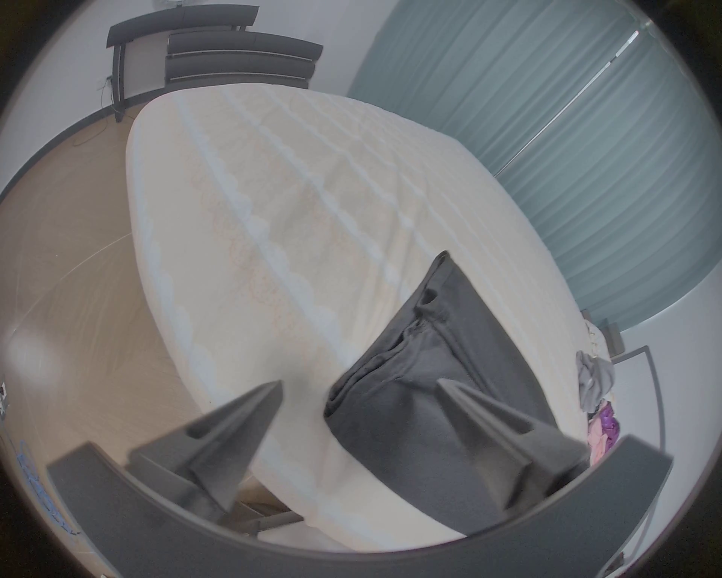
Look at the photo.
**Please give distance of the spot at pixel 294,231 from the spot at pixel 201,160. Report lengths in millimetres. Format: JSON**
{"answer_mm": 123}

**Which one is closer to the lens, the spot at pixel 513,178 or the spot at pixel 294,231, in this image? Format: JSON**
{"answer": "spot at pixel 294,231"}

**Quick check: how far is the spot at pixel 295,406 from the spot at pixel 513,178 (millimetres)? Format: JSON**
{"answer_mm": 1709}

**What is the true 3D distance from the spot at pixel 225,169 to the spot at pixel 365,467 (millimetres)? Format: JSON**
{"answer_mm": 251}

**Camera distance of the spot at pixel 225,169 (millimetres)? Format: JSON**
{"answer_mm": 135}

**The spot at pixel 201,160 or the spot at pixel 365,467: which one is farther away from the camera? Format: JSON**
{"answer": "spot at pixel 201,160"}

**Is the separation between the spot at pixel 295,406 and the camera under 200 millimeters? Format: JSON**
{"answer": true}

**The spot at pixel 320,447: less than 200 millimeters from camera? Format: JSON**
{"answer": true}

